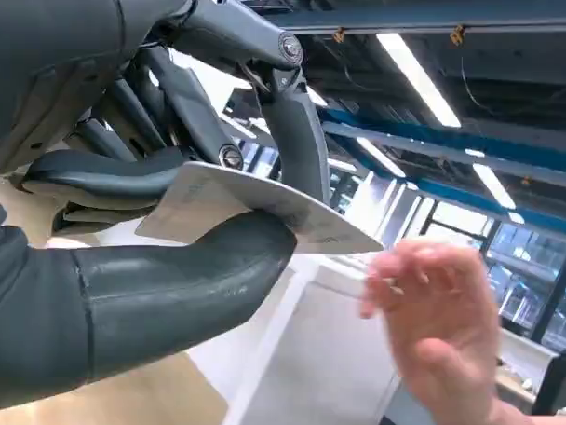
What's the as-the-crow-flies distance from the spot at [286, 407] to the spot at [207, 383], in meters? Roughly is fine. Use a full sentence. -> Taking depth into account, the spot at [286, 407] and the spot at [207, 383] are 0.25 m apart.
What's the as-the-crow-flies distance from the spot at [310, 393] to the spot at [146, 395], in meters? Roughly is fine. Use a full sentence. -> Taking depth into account, the spot at [310, 393] and the spot at [146, 395] are 0.22 m apart.
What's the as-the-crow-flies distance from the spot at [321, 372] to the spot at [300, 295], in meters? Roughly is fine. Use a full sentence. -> Taking depth into account, the spot at [321, 372] and the spot at [300, 295] are 0.09 m apart.
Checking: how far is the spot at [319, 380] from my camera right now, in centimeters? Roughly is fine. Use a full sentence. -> The spot at [319, 380] lies at roughly 35 cm from the camera.
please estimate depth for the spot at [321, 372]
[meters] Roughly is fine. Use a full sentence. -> From where the picture was taken, the spot at [321, 372] is about 0.35 m away.
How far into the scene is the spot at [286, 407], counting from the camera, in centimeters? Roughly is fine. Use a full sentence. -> The spot at [286, 407] has a depth from the camera of 33 cm.
